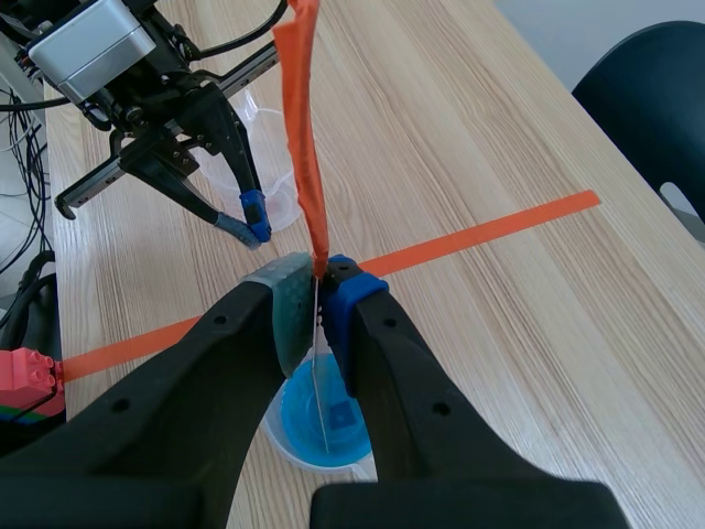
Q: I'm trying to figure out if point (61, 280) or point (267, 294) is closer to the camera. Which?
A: point (267, 294)
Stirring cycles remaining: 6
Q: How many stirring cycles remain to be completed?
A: There are 6 stirring cycles remaining.
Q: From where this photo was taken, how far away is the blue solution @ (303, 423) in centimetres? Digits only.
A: 33.4
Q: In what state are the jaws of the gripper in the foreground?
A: Closed on an object
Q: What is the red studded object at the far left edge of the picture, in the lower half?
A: Toy building bricks
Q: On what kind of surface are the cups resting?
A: The cups are resting on a light table with a wood-grain finish.
